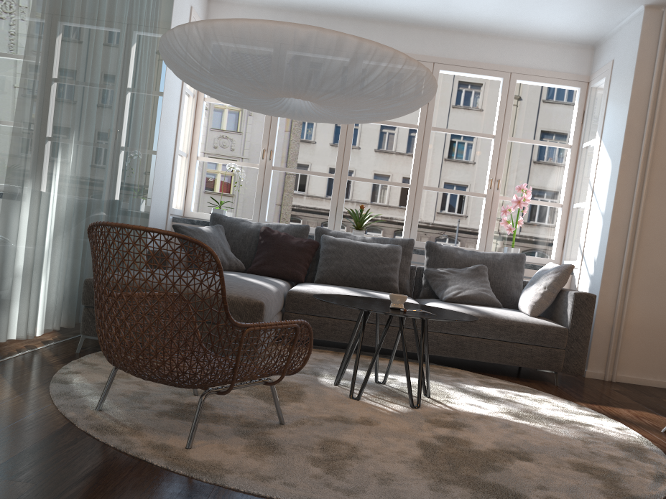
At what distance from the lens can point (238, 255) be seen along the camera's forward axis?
16.6 feet

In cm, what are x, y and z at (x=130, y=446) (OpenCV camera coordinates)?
(-65, 63, 201)

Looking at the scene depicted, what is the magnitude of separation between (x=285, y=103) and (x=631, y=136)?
277 centimetres

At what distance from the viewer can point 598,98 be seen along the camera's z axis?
2724 cm

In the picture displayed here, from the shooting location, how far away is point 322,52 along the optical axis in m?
2.79

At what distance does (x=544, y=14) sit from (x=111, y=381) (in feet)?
14.7

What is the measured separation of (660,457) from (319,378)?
167 cm

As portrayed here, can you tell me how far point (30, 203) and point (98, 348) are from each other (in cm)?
90

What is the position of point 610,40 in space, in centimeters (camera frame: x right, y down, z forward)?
(230, -173, 538)

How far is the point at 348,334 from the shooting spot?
14.0 ft

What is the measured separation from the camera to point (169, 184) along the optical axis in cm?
531

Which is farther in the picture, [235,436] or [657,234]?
[657,234]

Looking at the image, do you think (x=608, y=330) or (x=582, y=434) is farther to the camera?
(x=608, y=330)

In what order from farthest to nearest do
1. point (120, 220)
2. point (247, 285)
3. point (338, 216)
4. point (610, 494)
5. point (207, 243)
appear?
1. point (338, 216)
2. point (207, 243)
3. point (120, 220)
4. point (247, 285)
5. point (610, 494)

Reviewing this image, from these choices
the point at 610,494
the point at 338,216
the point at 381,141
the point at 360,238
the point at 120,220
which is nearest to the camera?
the point at 610,494

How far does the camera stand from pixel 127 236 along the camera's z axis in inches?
82.0

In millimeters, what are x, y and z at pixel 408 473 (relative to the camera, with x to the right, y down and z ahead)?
(254, 755, 2102)

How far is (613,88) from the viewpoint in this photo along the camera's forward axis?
16.9 ft

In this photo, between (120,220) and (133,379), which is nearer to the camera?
(133,379)

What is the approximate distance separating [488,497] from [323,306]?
2.38 m

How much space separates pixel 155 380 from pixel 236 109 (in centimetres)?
6328

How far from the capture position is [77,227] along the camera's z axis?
11.9ft

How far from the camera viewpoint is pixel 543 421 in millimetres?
3117
